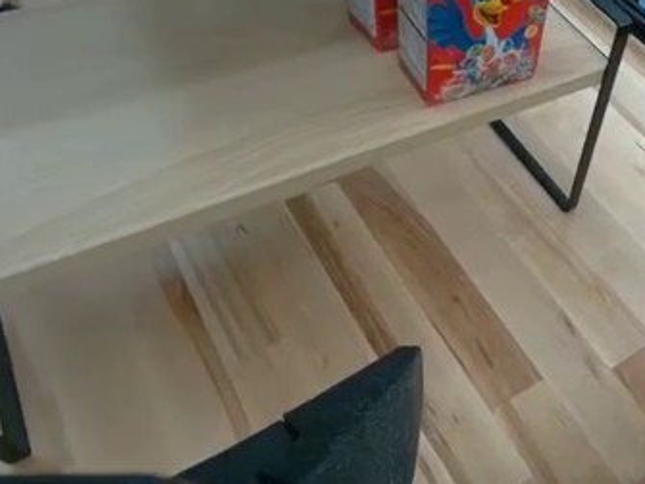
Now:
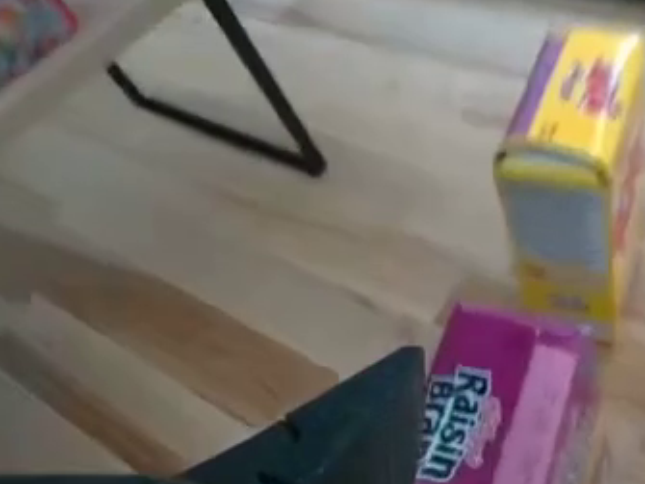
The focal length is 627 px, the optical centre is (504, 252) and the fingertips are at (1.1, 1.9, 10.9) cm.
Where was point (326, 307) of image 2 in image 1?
[541, 313]
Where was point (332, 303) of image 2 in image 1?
[544, 311]
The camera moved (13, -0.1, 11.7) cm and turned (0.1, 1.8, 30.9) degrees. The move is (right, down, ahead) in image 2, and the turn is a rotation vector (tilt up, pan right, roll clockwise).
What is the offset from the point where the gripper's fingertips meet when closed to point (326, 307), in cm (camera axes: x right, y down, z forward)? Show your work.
In image 1: (541, 313)
Lens distortion: small
Corrected for the turn = (541, 313) rotated by (-0.1, -1.8, -30.9) degrees = (549, 291)
Disparity in x = 549 − 326 = 223 px
Pixels from centre = 549 − 504 = 45 px
Depth = (focal length × move right − pixels from centre × move ahead) / disparity = (627 × 13 − 45 × 11.7) / 223 = (8151 − 526.5) / 223 = 7624.5 / 223 = 34.2 cm
Right of the camera = (x − centre x) × depth / focal length = (326 − 504) × 34.2 / 627 = -9.7 cm
Down from the camera = (y − centre y) × depth / focal length = (307 − 252) × 34.2 / 627 = 3.0 cm
From the fingertips = (right, down, depth) − fingertips = (-9.7, 3.0, 34.2) − (1.1, 1.9, 10.9) = (-10.8, 1.1, 23.3) cm
Would the fingertips close on that exact spot? no
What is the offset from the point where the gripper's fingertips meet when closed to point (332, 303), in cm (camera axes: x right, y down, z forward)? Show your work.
In image 1: (544, 311)
Lens distortion: small
Corrected for the turn = (544, 311) rotated by (-0.1, -1.8, -30.9) degrees = (550, 288)
Disparity in x = 550 − 332 = 218 px
Pixels from centre = 550 − 504 = 46 px
Depth = (focal length × move right − pixels from centre × move ahead) / disparity = (627 × 13 − 46 × 11.7) / 218 = (8151 − 538.2) / 218 = 7612.8 / 218 = 34.9 cm
Right of the camera = (x − centre x) × depth / focal length = (332 − 504) × 34.9 / 627 = -9.6 cm
Down from the camera = (y − centre y) × depth / focal length = (303 − 252) × 34.9 / 627 = 2.8 cm
From the fingertips = (right, down, depth) − fingertips = (-9.6, 2.8, 34.9) − (1.1, 1.9, 10.9) = (-10.7, 0.9, 24.0) cm
Would the fingertips close on that exact spot? no
